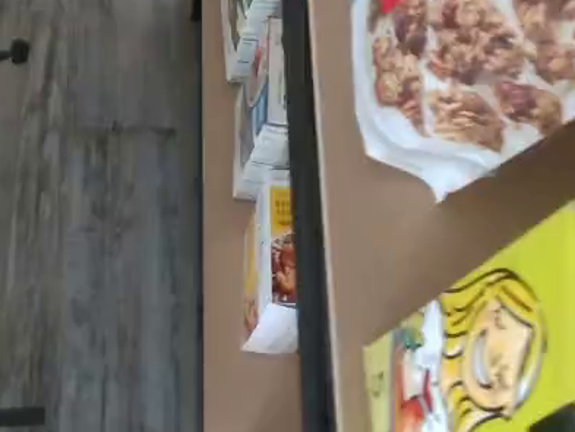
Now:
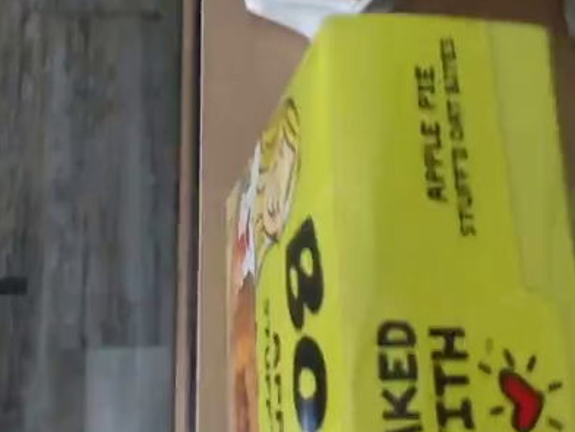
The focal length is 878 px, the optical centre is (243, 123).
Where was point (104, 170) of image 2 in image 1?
[124, 290]
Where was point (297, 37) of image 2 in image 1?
[419, 182]
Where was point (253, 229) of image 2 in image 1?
[442, 394]
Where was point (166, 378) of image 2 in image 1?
out of view
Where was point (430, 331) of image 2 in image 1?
out of view
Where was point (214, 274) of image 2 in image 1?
[358, 430]
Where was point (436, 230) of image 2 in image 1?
out of view
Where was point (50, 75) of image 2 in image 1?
[68, 193]
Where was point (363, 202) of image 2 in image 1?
out of view
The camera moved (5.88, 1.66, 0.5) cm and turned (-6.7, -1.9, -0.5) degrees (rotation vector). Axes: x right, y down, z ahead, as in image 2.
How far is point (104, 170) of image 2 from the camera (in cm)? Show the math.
Same point in image 1: (124, 290)
Lens distortion: small
Corrected for the turn = (124, 290) rotated by (6.7, 1.9, 0.5) degrees = (154, 184)
Disparity in x = 154 - 104 = 50 px
Pixels from centre = 154 - 243 = -89 px
Depth = (focal length * move right - pixels from centre * move ahead) / disparity = (878 * 5.88 - (-89) * 0.5) / 50 = (5162.64 - (-44.5)) / 50 = 5207.14 / 50 = 104.1 cm
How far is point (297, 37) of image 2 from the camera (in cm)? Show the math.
Same point in image 1: (419, 182)
Lens distortion: small
Corrected for the turn = (419, 182) rotated by (6.7, 1.9, 0.5) degrees = (449, 81)
Disparity in x = 449 - 297 = 152 px
Pixels from centre = 449 - 243 = 206 px
Depth = (focal length * move right - pixels from centre * move ahead) / disparity = (878 * 5.88 - 206 * 0.5) / 152 = (5162.64 - 103) / 152 = 5059.64 / 152 = 33.3 cm
